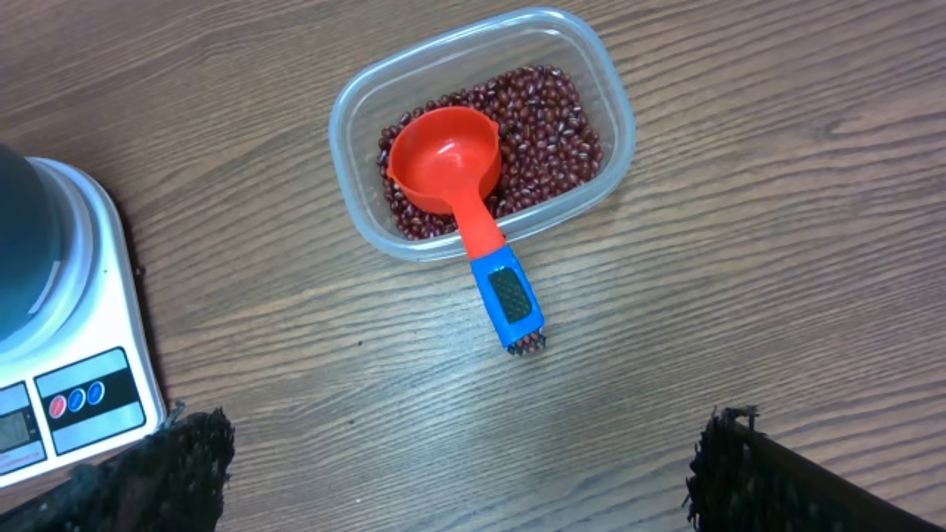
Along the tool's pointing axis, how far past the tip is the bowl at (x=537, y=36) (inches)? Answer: It's 9.1 inches.
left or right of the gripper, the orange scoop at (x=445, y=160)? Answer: Confirmed: left.
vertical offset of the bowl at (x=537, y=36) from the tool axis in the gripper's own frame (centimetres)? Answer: Move the gripper 7.6 centimetres up.
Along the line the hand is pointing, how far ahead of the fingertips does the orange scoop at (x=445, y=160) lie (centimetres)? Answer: Something like 22.7 centimetres.
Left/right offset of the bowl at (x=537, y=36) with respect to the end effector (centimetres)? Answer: Should be 3.7 centimetres right.
